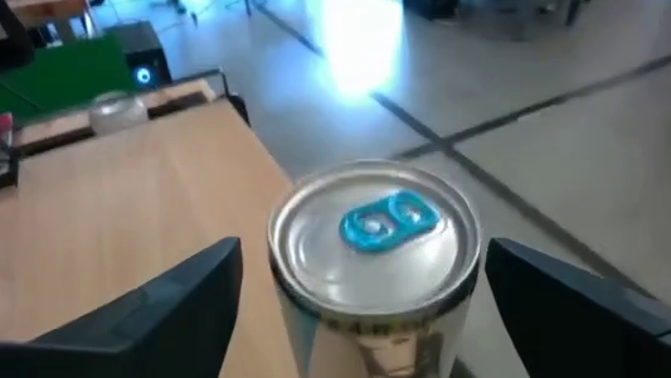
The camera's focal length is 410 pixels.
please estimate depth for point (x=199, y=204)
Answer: 31.1 cm
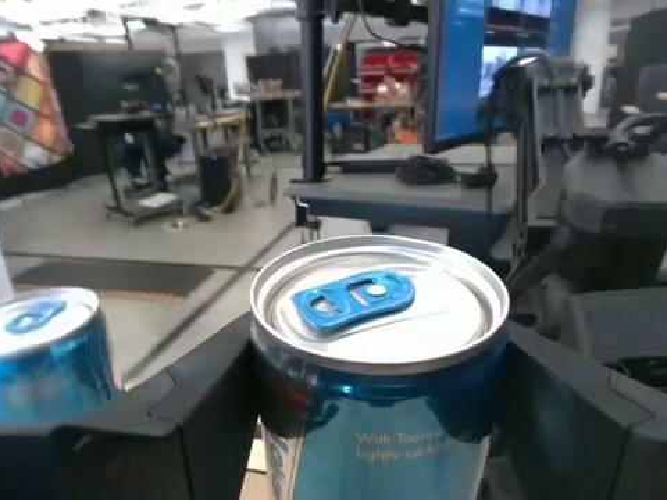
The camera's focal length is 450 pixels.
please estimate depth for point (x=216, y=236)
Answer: 355.6 cm
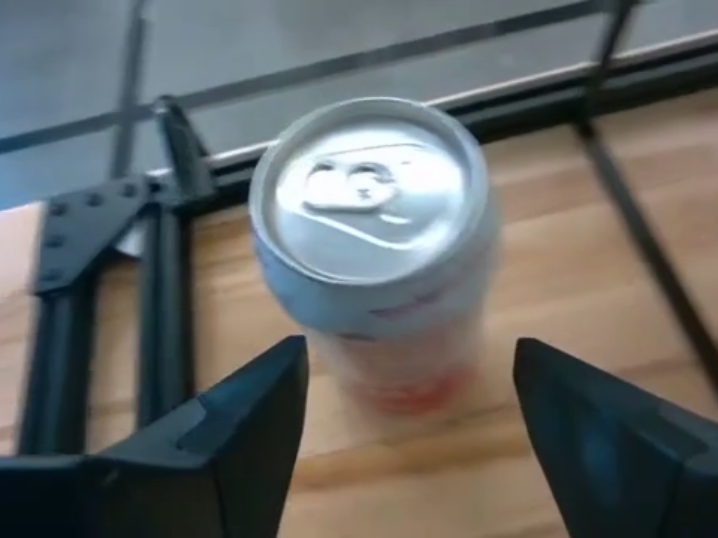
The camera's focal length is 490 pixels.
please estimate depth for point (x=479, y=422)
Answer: 20.2 cm
